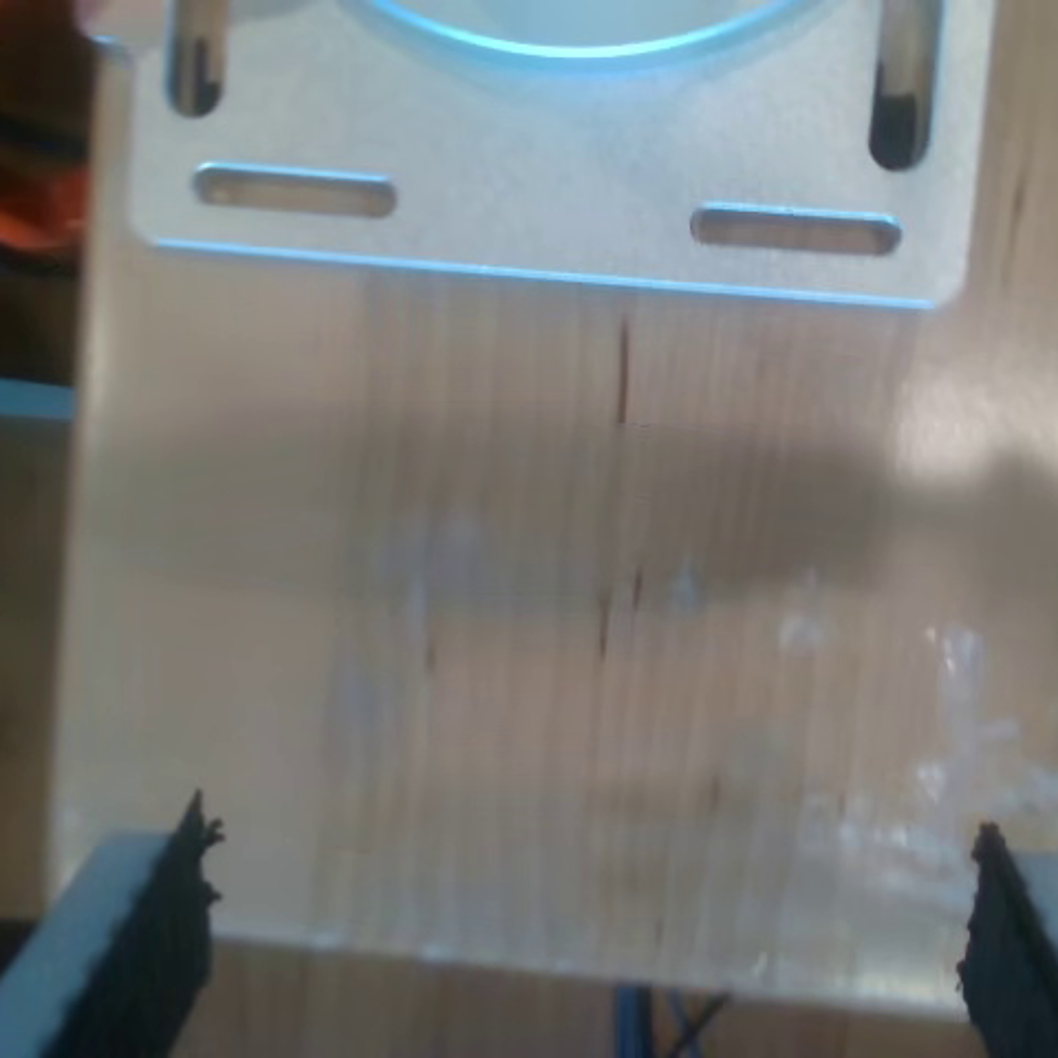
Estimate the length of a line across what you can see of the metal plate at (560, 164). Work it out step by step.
Actual size ≈ 12.4 cm
Edge pixels: (133, 153), (977, 153)
Size in the image = 977 − 133 = 844 px
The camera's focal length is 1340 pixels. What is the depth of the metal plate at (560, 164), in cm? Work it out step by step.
Depth = focal length × actual size ÷ size in the image = 1340 × 12.4 ÷ 844 = 19.7 cm
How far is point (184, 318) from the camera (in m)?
0.207
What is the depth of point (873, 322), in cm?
20.4
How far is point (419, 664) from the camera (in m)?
0.209
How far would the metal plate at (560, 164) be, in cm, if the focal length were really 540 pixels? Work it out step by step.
Depth = focal length × actual size ÷ size in the image = 540 × 12.4 ÷ 844 = 7.9 cm
